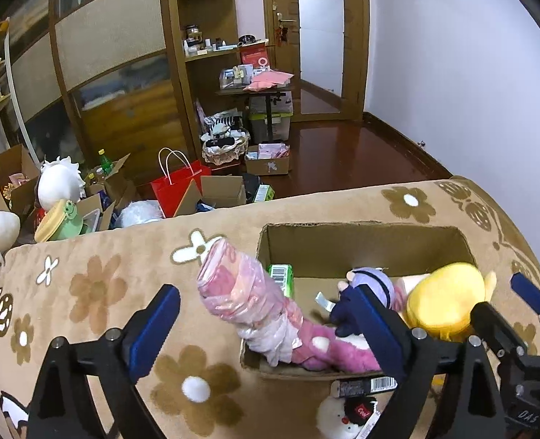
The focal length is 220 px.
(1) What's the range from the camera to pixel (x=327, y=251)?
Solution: 24.9 cm.
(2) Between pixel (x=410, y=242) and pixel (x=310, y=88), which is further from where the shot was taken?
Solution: Pixel (x=310, y=88).
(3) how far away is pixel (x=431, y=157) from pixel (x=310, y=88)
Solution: 113.8 cm.
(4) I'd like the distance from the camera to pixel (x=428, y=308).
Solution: 15.8 cm.
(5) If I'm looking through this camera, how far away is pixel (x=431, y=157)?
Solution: 125.8 cm.
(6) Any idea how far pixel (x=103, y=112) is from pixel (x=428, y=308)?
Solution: 153.3 cm.
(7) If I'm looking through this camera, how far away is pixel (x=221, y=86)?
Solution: 103.6 cm.
